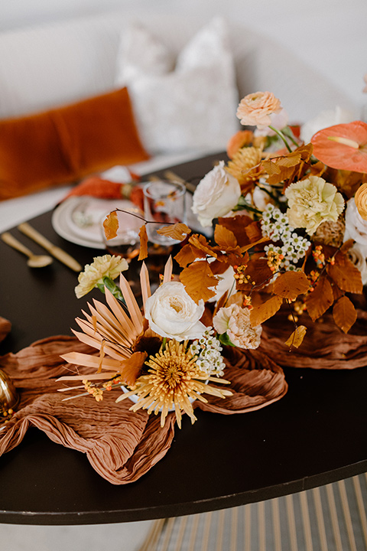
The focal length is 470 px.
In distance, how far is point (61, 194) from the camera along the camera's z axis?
74.7 inches

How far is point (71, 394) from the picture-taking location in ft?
2.41

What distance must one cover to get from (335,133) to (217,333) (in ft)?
1.08

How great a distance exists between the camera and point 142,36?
2.10 metres

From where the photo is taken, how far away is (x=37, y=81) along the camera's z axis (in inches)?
79.1

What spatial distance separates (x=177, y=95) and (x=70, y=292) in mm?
1347

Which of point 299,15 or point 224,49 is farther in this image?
point 299,15

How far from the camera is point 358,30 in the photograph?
230cm

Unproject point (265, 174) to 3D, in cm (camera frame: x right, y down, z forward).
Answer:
(14, -17, 79)

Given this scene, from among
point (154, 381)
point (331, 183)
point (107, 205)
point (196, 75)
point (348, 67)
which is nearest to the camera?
point (154, 381)

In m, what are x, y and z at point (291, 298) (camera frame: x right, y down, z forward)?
(0.15, 0.03, 0.64)

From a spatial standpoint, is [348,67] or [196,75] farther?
[348,67]

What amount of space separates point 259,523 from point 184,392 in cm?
36

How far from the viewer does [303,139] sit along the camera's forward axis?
3.39 ft

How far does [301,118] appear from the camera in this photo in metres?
2.01

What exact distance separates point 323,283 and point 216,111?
5.05ft

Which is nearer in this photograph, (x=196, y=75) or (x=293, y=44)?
(x=196, y=75)

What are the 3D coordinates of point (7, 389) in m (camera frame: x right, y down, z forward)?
(-0.27, 0.17, 0.71)

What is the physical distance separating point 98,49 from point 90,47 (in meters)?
0.04

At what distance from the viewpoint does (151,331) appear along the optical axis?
2.10 feet

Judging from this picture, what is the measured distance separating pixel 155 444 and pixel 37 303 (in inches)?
16.2

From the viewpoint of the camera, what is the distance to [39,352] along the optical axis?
79 cm

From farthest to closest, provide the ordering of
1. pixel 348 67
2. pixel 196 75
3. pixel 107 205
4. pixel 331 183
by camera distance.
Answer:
pixel 348 67
pixel 196 75
pixel 107 205
pixel 331 183
